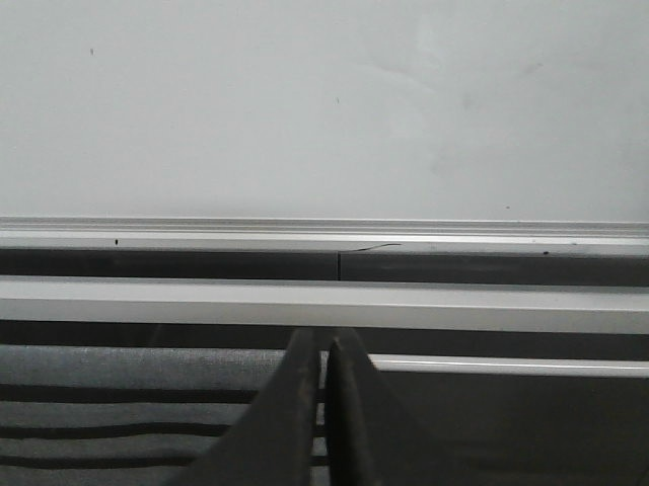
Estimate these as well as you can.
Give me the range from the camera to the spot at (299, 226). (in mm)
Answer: 258 mm
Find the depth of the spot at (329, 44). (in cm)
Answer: 20.5 cm
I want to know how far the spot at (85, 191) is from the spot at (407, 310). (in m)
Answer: 0.183 m
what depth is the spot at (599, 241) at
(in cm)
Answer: 25.0 cm
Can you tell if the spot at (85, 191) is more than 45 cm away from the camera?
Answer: nope
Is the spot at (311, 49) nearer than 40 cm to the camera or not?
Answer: yep
